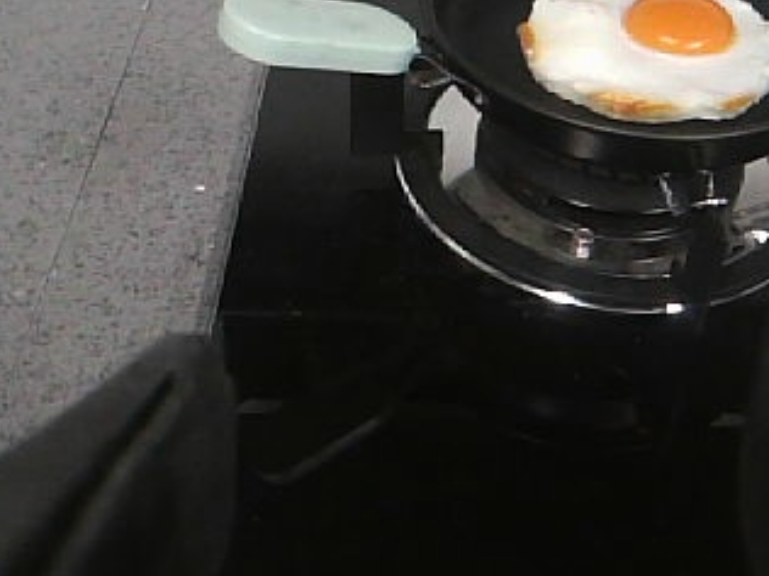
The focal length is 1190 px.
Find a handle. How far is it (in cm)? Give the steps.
Pixel: (276, 27)
Edges: (219, 23), (417, 45)
Size in pixels = √((417 - 219)² + (45 - 23)²) = 199 px
True size ≈ 6.3 cm
Distance = focal length · true size / size in pixels = 1190 · 6.3 / 199 = 37.7 cm
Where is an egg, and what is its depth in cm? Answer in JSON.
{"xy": [621, 44], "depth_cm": 43.2}
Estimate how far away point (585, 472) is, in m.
0.375
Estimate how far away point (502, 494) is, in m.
0.366
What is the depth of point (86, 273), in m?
0.424
